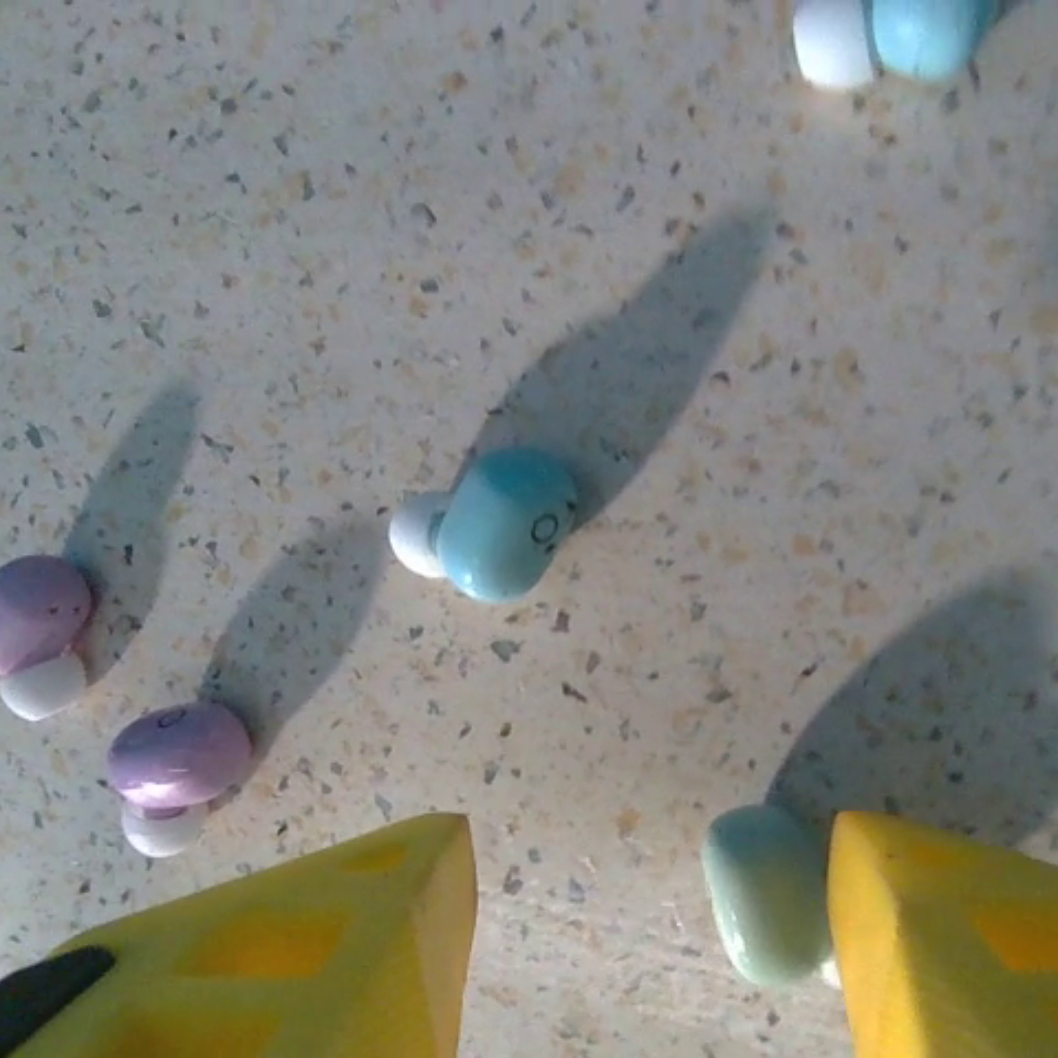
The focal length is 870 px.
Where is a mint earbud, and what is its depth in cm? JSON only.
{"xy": [763, 893], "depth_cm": 10.7}
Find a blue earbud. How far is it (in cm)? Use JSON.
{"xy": [492, 523], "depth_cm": 10.9}
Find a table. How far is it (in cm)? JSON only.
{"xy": [922, 441], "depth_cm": 10.8}
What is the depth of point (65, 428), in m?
0.150
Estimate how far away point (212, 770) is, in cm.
12.9
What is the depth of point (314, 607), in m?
0.135
